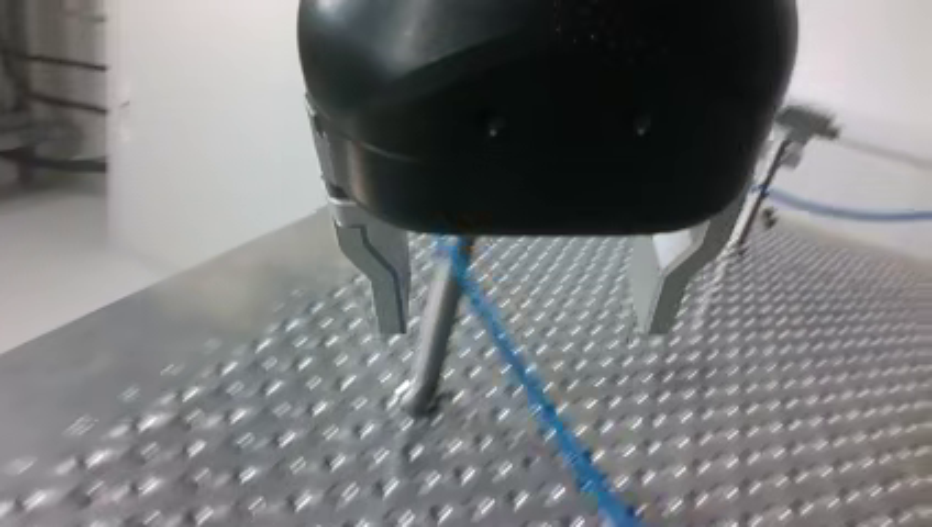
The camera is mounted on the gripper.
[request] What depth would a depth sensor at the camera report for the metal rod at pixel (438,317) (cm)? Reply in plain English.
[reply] The z-distance from the camera to the metal rod at pixel (438,317) is 24.2 centimeters.
